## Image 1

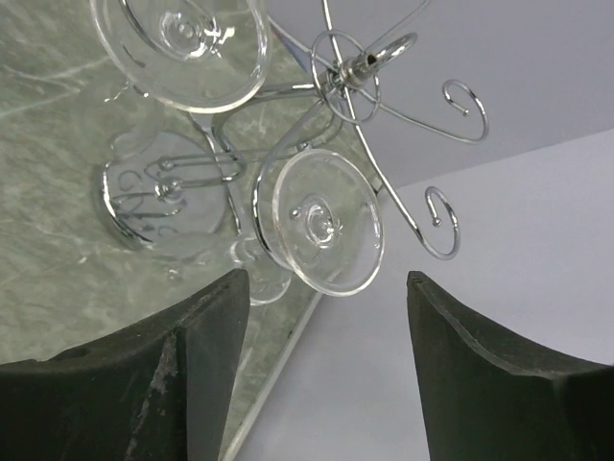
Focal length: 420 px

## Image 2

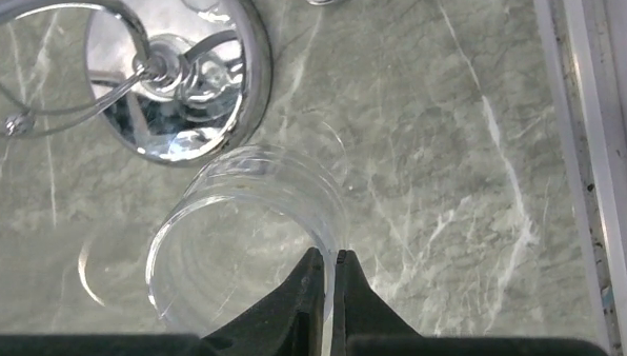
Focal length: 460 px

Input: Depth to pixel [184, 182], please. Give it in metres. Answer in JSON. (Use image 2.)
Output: {"answer_m": 0.371}
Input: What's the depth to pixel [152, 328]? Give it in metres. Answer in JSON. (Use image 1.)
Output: {"answer_m": 0.095}
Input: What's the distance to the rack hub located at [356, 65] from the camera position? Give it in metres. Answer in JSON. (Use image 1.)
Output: {"answer_m": 0.232}
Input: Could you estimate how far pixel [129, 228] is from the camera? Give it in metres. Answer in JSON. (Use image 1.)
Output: {"answer_m": 0.457}
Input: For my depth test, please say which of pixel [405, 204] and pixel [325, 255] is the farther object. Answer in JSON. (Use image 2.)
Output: {"answer": "pixel [405, 204]"}
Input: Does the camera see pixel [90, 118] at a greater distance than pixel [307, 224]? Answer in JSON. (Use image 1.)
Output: {"answer": true}
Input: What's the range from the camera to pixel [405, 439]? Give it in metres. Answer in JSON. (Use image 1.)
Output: {"answer_m": 0.405}
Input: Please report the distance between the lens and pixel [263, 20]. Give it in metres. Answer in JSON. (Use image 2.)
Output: {"answer_m": 0.326}
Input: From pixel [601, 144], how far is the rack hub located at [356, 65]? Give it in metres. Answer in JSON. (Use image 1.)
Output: {"answer_m": 0.421}
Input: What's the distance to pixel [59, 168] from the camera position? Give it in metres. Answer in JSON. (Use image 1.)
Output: {"answer_m": 0.438}
